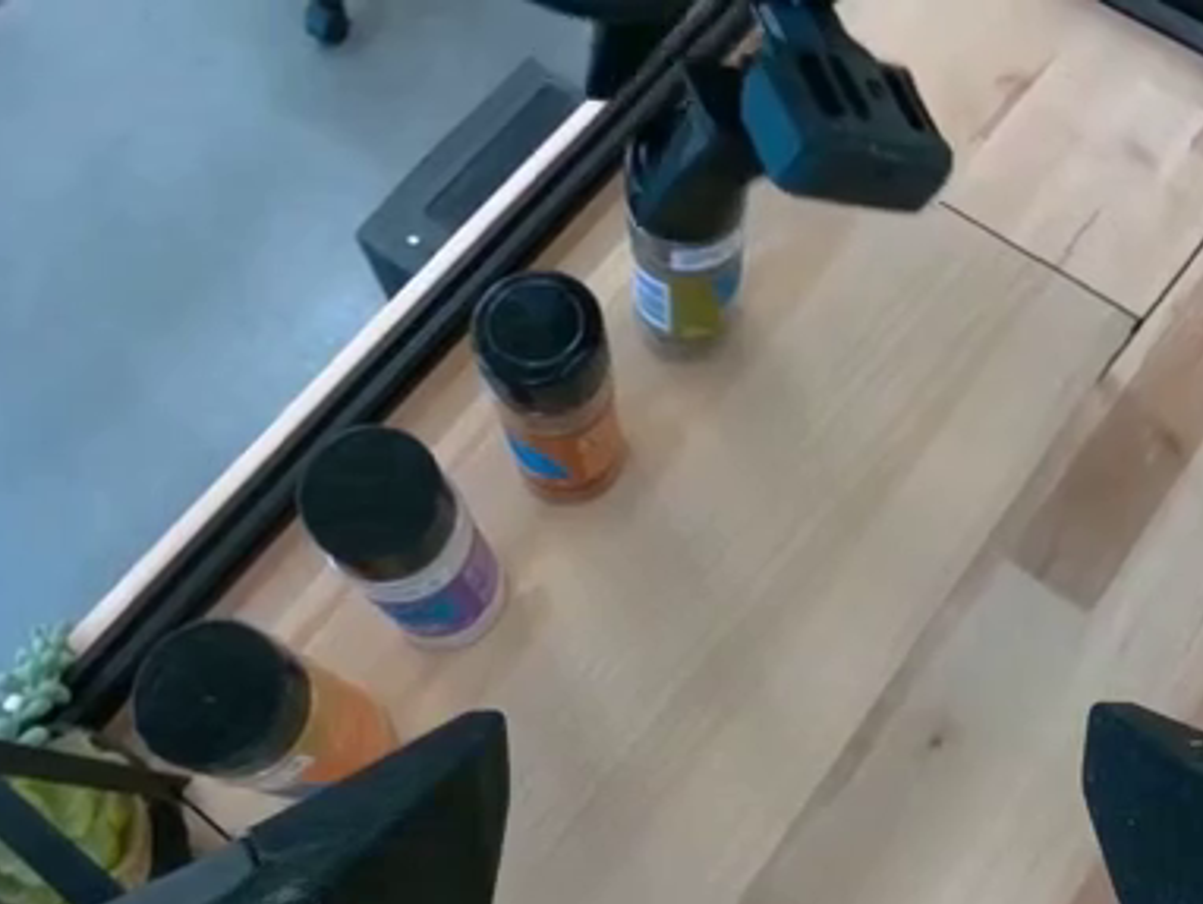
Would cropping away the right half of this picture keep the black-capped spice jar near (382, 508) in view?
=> Yes.
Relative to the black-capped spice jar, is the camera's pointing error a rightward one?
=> Yes.
